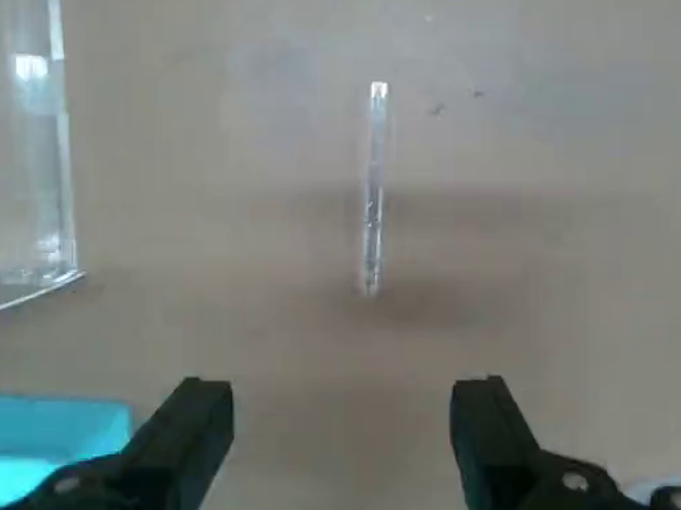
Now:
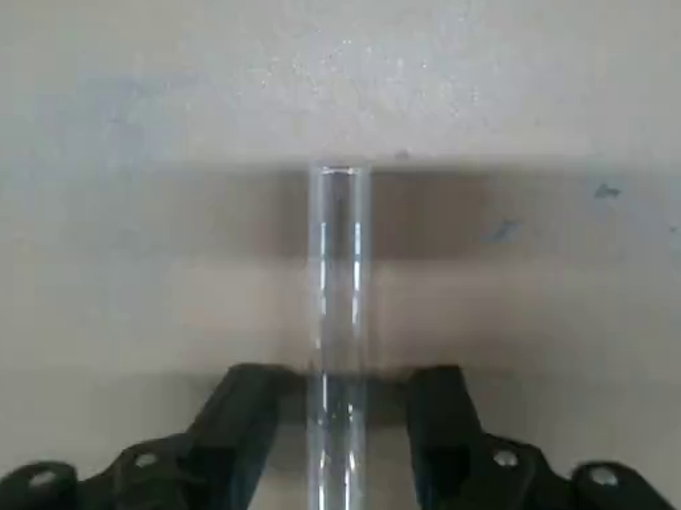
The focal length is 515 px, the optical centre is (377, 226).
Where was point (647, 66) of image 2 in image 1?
[490, 49]
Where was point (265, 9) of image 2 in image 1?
[355, 26]
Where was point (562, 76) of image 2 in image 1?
[460, 52]
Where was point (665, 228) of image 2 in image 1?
[498, 108]
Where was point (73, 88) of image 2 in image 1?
[283, 53]
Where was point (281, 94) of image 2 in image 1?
[360, 57]
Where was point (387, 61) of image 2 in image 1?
[398, 46]
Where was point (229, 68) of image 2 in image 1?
[341, 47]
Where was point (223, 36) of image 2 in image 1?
[339, 35]
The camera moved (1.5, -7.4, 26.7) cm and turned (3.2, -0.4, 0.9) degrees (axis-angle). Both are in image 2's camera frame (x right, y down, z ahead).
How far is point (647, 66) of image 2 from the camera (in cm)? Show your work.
In image 1: (490, 49)
Lens distortion: small
Corrected for the turn = (490, 49) rotated by (-3.2, 0.4, -0.9) degrees = (489, 79)
Disparity in x = 489 − 647 = -158 px
Pixels from centre = 489 − 377 = 112 px
Depth = (focal length × move right − pixels from centre × move ahead) / disparity = (515 × 1.5 − 112 × 26.7) / (-158) = (772.5 − 2990.4) / (-158) = -2217.9 / (-158) = 14.0 cm
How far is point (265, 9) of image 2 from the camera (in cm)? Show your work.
In image 1: (355, 26)
Lens distortion: small
Corrected for the turn = (355, 26) rotated by (-3.2, 0.4, -0.9) degrees = (356, 59)
Disparity in x = 356 − 265 = 91 px
Pixels from centre = 356 − 377 = -21 px
Depth = (focal length × move right − pixels from centre × move ahead) / disparity = (515 × 1.5 − (-21) × 26.7) / 91 = (772.5 − (-560.7)) / 91 = 1333.2 / 91 = 14.7 cm
